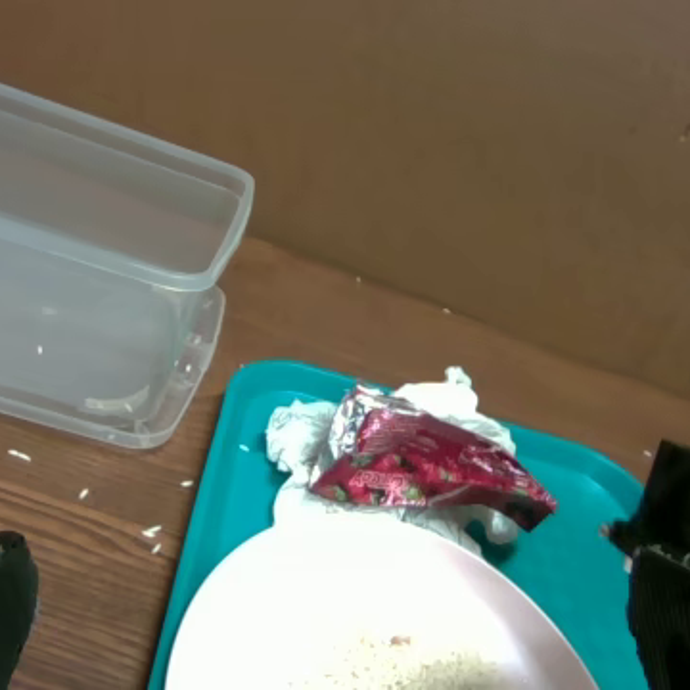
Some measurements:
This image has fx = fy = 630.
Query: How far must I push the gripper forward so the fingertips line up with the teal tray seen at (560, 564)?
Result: Looks like 0.199 meters.
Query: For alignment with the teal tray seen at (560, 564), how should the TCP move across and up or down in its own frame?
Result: Move 0.131 meters to the right and 0.201 meters down.
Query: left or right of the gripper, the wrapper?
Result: Hmm, right.
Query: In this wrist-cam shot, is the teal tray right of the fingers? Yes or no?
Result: Yes
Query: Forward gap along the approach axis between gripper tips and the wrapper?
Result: 0.204 meters or so.
